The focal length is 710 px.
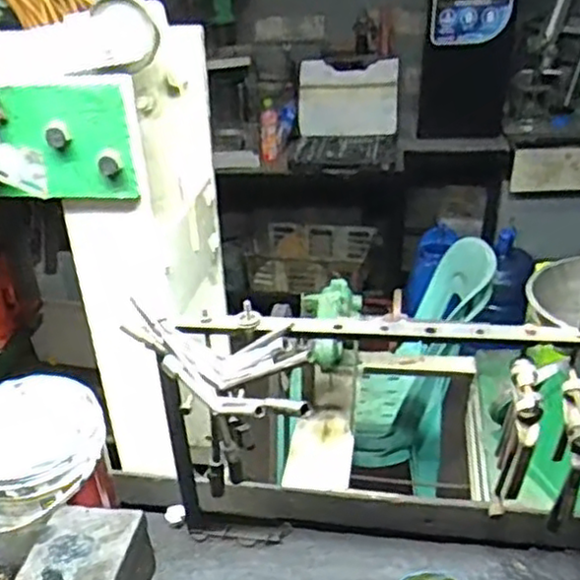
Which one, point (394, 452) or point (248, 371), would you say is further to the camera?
point (394, 452)

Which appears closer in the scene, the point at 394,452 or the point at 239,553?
the point at 239,553

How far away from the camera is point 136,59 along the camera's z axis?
2.992ft

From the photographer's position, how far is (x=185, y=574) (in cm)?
85.4

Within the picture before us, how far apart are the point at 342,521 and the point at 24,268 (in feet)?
2.154

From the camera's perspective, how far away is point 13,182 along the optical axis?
817 millimetres

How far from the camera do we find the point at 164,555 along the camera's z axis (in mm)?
879

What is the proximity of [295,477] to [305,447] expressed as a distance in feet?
0.218

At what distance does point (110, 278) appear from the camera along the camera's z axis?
92.3 centimetres

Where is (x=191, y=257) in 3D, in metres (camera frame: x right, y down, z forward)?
(-0.145, -0.042, 1.054)

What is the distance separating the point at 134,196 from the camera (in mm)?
847

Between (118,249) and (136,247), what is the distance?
2.2 cm

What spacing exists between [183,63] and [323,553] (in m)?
0.711

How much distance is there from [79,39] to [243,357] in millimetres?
470

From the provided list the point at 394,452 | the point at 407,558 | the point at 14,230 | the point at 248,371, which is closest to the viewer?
the point at 248,371

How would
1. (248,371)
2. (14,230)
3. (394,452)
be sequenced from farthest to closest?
(394,452) > (14,230) > (248,371)

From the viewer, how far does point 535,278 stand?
3.225 feet

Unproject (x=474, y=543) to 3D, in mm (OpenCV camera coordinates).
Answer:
(239, 329, 892)

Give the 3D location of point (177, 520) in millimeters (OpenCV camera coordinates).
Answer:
(-152, 310, 913)

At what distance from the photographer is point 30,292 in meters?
1.190

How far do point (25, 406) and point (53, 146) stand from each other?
0.300 meters

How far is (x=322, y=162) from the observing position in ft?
9.279
